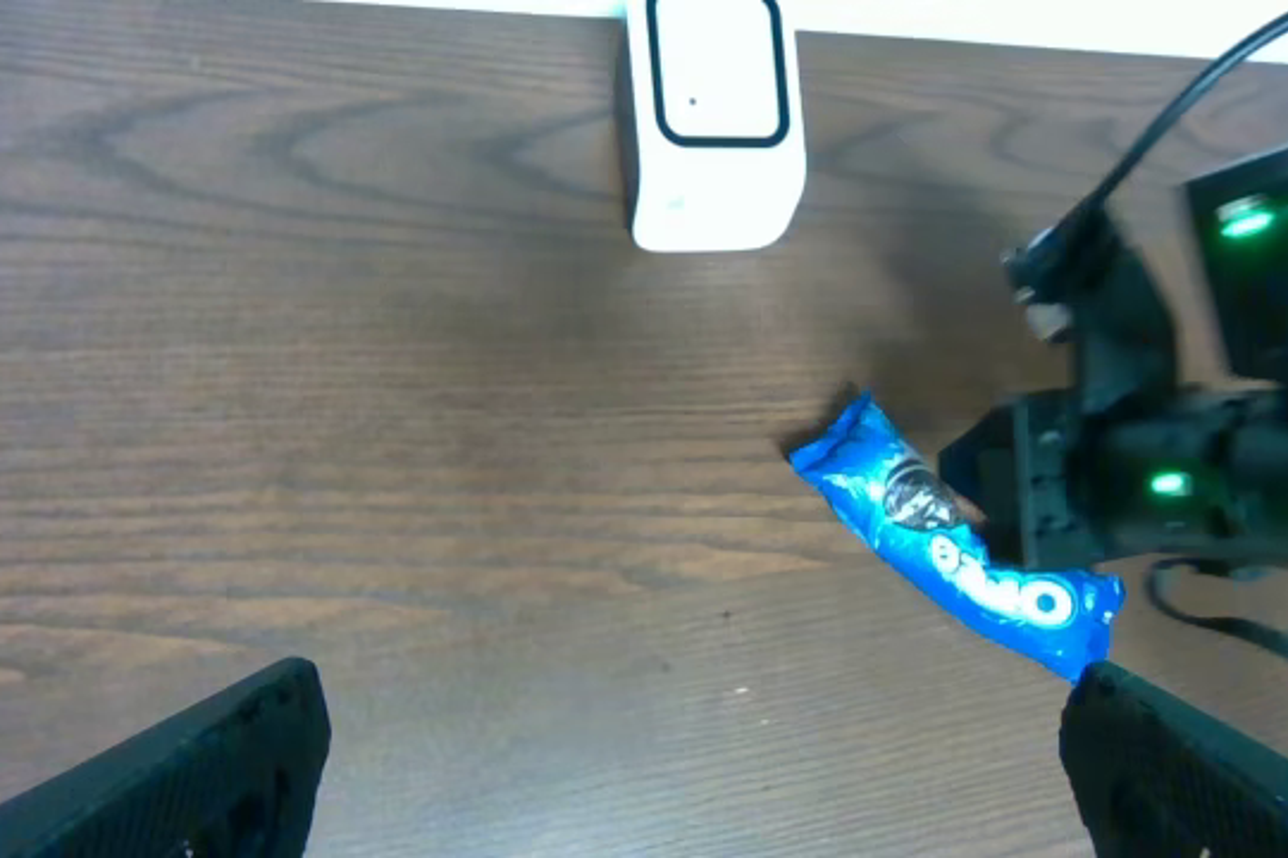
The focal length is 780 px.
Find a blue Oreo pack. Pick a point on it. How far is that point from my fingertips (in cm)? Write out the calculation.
Where the fingertips would meet: at (683, 704), depth ≈ 9.5 cm
Blue Oreo pack: at (1043, 611), depth ≈ 38.1 cm
Ahead = object depth - fingertip depth = 38.1 - 9.5 = 28.6 cm
Right of the fingertips ≈ 17.4 cm
Down from the fingertips ≈ 5.6 cm
Total distance = √(ahead² + right² + down²) = √(28.6² + 17.4² + 5.6²) = 33.9 cm
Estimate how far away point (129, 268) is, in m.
0.36
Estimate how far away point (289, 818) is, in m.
0.09
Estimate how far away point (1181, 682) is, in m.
0.42
